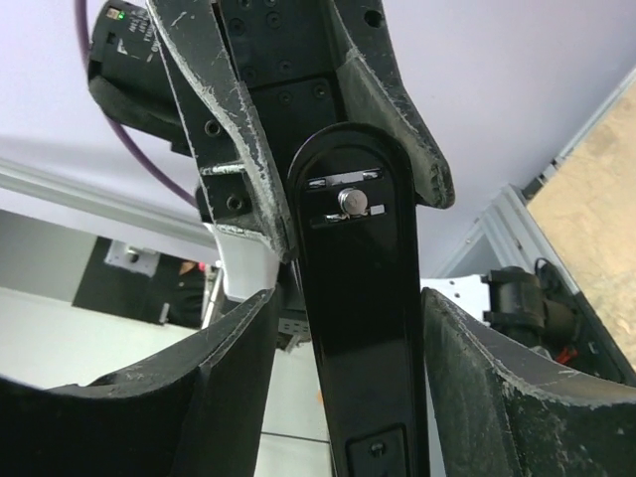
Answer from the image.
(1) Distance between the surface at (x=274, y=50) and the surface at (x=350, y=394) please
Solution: 0.132 metres
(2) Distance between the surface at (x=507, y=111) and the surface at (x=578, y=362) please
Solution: 0.387 metres
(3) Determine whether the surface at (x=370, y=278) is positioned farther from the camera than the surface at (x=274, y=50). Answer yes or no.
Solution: no
